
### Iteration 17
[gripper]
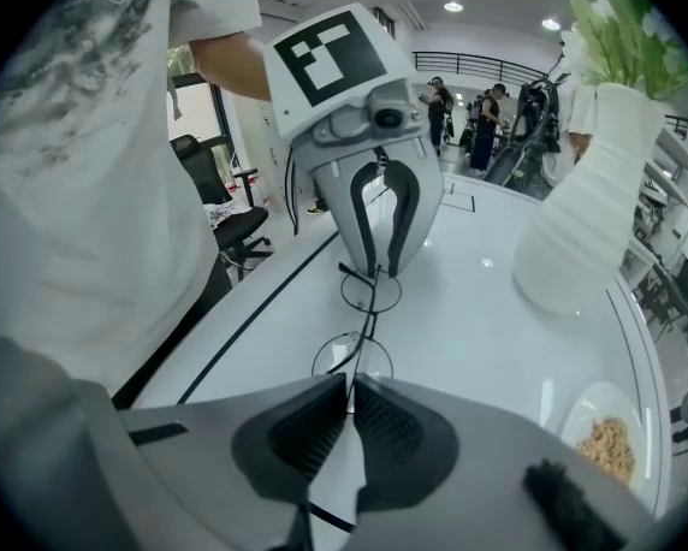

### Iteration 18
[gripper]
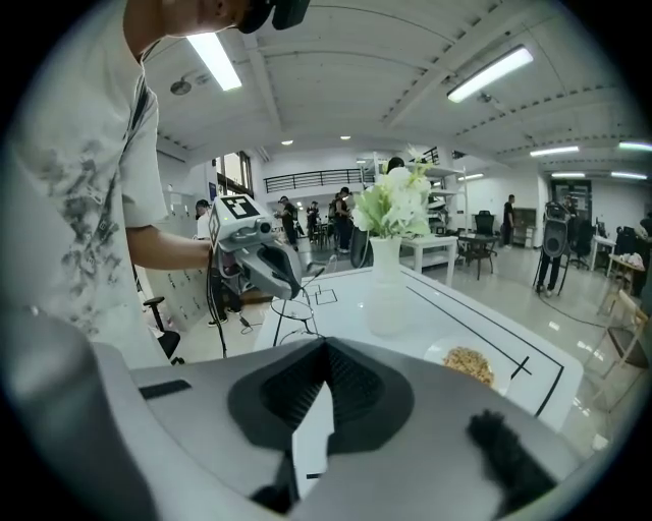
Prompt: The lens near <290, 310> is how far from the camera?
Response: around 0.472 m

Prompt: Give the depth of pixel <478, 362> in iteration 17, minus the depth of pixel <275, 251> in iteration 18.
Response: -0.138 m

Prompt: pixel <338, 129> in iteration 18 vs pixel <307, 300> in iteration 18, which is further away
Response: pixel <338, 129> in iteration 18

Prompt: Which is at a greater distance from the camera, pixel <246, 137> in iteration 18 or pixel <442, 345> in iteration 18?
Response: pixel <246, 137> in iteration 18

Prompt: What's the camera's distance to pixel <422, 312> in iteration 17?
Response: around 0.148 m

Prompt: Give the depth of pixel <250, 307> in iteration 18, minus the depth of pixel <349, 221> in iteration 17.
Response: 2.025 m

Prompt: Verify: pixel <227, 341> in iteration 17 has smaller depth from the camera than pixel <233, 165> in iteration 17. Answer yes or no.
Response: yes

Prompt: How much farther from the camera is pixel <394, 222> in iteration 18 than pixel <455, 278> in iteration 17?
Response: 0.038 m

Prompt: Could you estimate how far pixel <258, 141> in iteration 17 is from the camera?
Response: around 1.603 m

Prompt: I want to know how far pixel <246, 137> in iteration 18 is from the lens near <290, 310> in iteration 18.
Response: around 3.150 m

